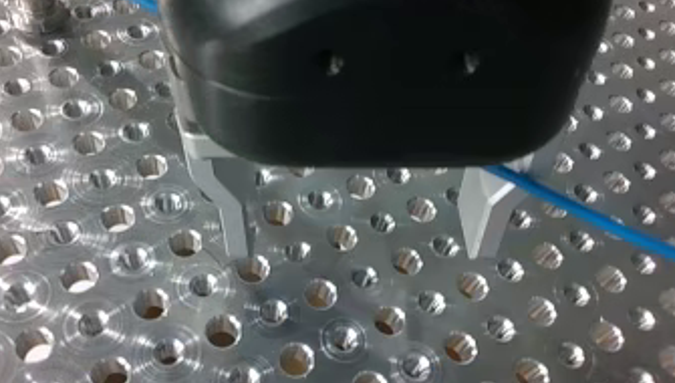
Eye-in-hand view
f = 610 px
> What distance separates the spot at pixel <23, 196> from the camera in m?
0.168 metres.
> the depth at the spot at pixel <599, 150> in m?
0.221 metres.
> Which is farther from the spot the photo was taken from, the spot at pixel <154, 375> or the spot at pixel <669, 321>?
The spot at pixel <669, 321>.
